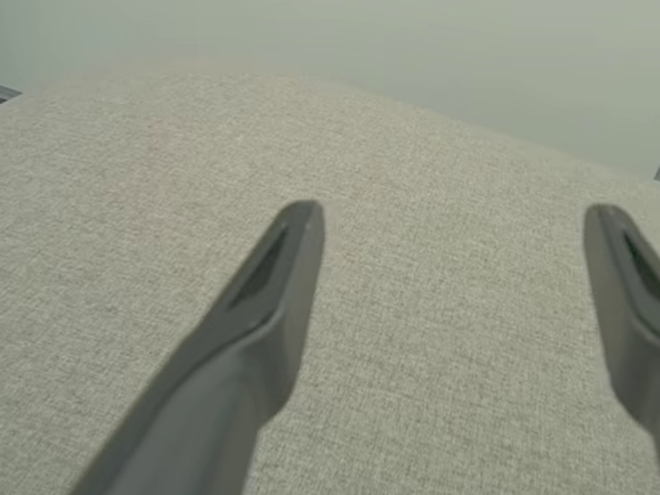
[request] Estimate the distance from the camera to the spot at 308,64.
(1) 0.832 m
(2) 1.480 m
[reply] 1
[request] Range to the spot at 642,328?
(1) 0.077 m
(2) 0.036 m
[reply] 1
[request] Tell me how far into the scene the spot at 112,266 sits, measured from the camera.
(1) 0.469 m
(2) 0.302 m
(3) 0.195 m
[reply] 2
[request] Are the camera and the spot at 630,19 less than 1 m apart?
(1) No
(2) Yes
[reply] 2
[request] How far back from the lens is the spot at 298,278?
(1) 0.184 m
(2) 0.046 m
(3) 0.092 m
(4) 0.369 m
[reply] 3
[request] Work out how far the spot at 367,435 is from the camera's viewpoint.
(1) 0.247 m
(2) 0.113 m
[reply] 1
